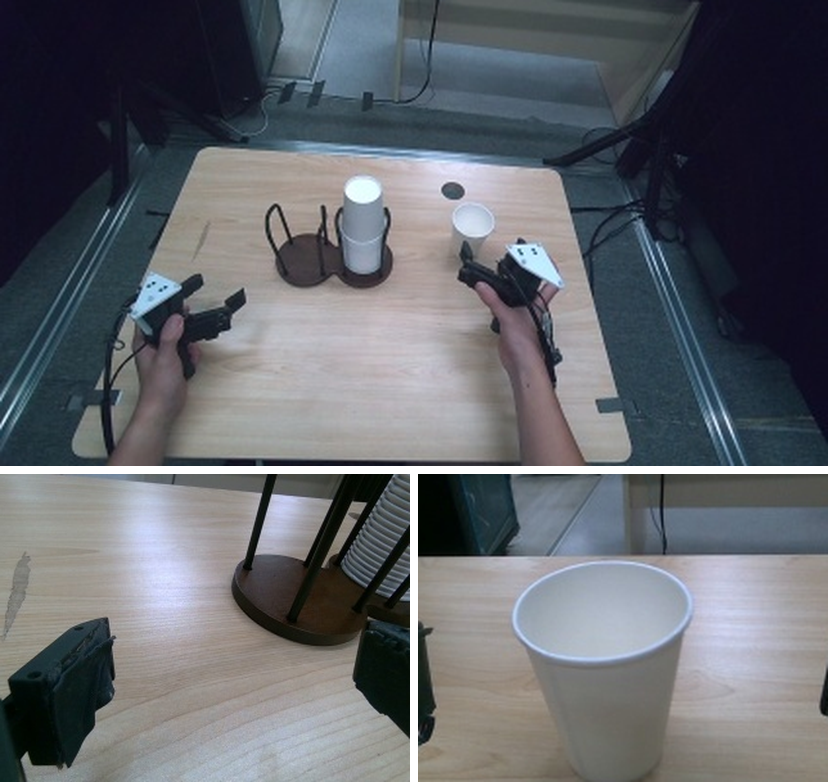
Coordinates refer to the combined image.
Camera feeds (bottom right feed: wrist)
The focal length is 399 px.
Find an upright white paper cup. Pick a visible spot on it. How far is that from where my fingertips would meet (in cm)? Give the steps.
Where the fingertips would meet: at (624, 636), depth ≈ 11.2 cm
Upright white paper cup: at (601, 668), depth ≈ 13.9 cm
Ahead = object depth - fingertip depth = 13.9 - 11.2 = 2.7 cm
Right of the fingertips ≈ -0.6 cm
Down from the fingertips ≈ 1.3 cm
Distance = √(ahead² + right² + down²) = √(2.7² + (-0.6)² + 1.3²) = 3.1 cm
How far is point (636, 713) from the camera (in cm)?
16.1
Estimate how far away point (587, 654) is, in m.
0.213
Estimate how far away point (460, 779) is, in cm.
20.5
